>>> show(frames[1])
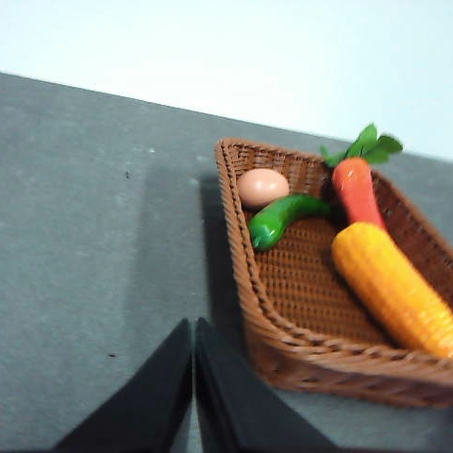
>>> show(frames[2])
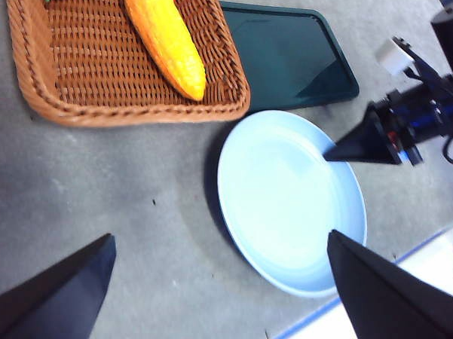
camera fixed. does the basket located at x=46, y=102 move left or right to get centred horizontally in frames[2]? right
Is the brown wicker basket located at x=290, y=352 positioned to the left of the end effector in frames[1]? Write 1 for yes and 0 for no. 0
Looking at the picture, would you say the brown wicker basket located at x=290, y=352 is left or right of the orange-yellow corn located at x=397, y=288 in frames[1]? left
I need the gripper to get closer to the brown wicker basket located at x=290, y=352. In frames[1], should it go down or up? down
